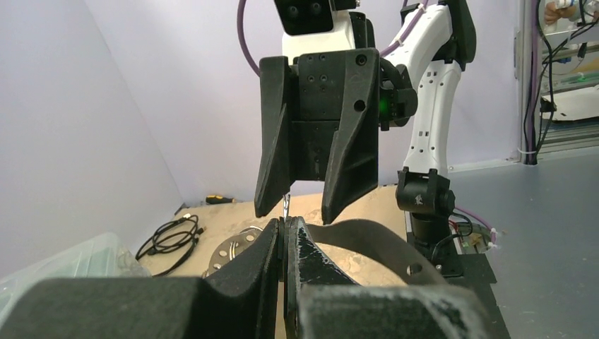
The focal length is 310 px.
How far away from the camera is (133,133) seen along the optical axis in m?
0.910

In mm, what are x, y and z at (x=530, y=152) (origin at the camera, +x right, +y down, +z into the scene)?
(534, -42, 708)

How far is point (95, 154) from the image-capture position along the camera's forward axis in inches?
30.96

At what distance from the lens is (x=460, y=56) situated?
49.9 cm

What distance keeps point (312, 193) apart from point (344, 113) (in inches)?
28.49

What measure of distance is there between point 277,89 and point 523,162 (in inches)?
29.16

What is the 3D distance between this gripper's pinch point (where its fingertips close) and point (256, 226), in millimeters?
673

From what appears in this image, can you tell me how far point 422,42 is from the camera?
0.409 metres

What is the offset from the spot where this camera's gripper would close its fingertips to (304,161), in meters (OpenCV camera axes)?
(0.008, -0.032, 0.105)

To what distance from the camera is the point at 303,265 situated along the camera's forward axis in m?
0.088

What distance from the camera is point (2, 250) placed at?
0.587 metres

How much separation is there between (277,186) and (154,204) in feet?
2.866

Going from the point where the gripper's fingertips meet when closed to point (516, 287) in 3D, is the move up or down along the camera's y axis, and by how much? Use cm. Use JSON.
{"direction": "down", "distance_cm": 14.6}

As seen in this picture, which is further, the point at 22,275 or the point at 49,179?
the point at 49,179

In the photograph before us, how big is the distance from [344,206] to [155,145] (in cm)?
94.7

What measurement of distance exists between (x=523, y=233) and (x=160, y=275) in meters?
0.750

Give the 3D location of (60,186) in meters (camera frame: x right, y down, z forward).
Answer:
(-0.563, 0.037, 0.698)

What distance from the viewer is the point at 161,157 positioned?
100.4 cm

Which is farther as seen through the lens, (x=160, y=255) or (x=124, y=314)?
(x=160, y=255)

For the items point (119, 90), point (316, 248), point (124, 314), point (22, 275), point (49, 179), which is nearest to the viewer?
point (124, 314)

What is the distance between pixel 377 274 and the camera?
21.49 inches

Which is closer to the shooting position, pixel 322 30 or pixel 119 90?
pixel 322 30

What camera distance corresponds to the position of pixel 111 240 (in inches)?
18.88

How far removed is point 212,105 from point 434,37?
63.7 cm

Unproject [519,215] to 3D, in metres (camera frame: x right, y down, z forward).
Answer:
(0.409, 0.085, 0.571)

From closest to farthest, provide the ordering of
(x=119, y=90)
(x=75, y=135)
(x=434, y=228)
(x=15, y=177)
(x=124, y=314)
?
(x=124, y=314) < (x=434, y=228) < (x=15, y=177) < (x=75, y=135) < (x=119, y=90)

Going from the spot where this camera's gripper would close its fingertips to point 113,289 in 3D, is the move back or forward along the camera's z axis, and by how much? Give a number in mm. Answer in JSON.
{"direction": "back", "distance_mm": 113}
